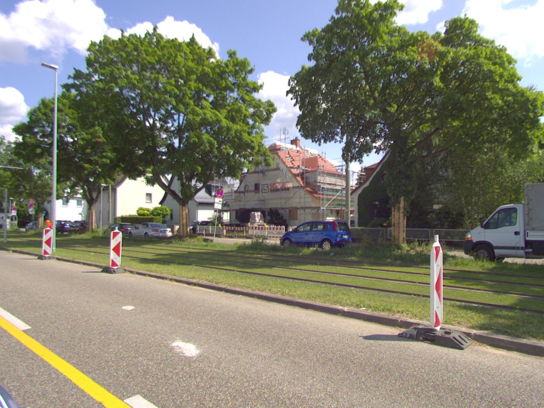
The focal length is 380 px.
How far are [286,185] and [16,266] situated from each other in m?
26.7

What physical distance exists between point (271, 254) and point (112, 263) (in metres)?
6.92

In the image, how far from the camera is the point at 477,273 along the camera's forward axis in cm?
1055

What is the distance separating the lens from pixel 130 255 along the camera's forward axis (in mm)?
18268

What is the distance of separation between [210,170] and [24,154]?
831 inches

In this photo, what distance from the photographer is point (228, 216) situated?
54087 millimetres

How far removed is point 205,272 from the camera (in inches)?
443

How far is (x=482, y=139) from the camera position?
1297 cm

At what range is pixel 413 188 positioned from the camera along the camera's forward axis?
15.8m

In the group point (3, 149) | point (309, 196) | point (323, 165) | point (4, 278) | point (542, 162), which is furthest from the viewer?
point (3, 149)

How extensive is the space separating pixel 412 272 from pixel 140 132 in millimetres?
19063

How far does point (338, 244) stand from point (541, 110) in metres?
9.61

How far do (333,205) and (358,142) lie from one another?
1885 cm

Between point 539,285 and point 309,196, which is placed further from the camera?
point 309,196

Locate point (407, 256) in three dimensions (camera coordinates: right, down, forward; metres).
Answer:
(5.06, 1.89, 13.72)

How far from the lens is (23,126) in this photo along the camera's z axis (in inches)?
1429

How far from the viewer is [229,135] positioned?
23.7 metres

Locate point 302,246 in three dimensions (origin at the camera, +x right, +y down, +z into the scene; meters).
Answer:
(1.60, 2.14, 19.37)

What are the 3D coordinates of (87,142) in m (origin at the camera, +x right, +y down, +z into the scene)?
(-16.72, -5.46, 35.78)

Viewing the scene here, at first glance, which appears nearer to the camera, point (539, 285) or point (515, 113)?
point (539, 285)

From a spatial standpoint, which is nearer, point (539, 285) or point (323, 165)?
point (539, 285)

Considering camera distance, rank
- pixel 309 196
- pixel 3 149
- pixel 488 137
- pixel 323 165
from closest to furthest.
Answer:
pixel 488 137
pixel 309 196
pixel 323 165
pixel 3 149

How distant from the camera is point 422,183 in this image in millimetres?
22917
